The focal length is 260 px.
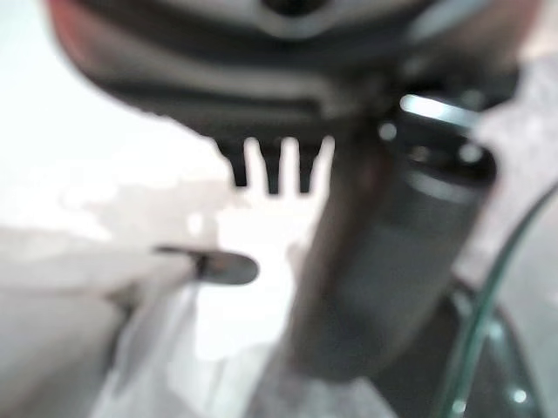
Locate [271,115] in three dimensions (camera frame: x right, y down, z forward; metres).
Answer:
(-0.004, -0.023, 0.059)

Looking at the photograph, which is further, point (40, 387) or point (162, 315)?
point (162, 315)

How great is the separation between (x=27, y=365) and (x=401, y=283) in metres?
0.11

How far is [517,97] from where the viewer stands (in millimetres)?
60

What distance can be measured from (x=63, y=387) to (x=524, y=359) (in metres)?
0.21

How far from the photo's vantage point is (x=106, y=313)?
11.6cm

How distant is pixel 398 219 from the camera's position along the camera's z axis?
0.05 meters

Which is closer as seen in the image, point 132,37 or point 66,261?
point 132,37

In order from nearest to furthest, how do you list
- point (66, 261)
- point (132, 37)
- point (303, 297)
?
point (132, 37) < point (303, 297) < point (66, 261)

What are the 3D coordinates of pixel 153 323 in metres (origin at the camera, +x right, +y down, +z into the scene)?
(-0.079, 0.060, 0.154)

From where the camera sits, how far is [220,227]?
48.3 cm

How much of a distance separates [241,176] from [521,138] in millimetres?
753

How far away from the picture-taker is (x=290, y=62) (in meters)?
0.04

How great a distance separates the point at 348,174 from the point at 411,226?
2.0cm

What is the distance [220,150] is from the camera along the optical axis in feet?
0.41

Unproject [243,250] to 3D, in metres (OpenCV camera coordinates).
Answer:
(-0.087, 0.055, 0.486)

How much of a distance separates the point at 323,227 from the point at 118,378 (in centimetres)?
11.9

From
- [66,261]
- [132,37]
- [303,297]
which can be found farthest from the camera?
[66,261]

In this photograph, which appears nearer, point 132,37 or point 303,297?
point 132,37

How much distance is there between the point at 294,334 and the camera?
91 millimetres

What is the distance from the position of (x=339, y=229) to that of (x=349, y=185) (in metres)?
0.01

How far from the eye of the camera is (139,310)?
0.446ft

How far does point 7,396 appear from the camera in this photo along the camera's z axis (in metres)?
0.07
